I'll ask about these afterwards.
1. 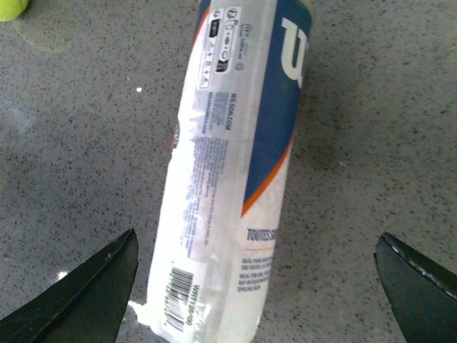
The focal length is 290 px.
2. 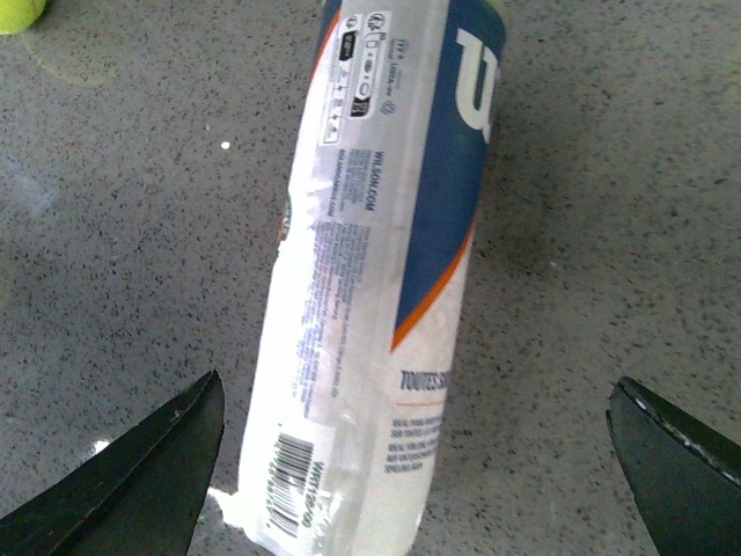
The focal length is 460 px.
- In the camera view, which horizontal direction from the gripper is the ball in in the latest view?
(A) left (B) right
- (A)
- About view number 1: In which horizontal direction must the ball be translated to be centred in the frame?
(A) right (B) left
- (A)
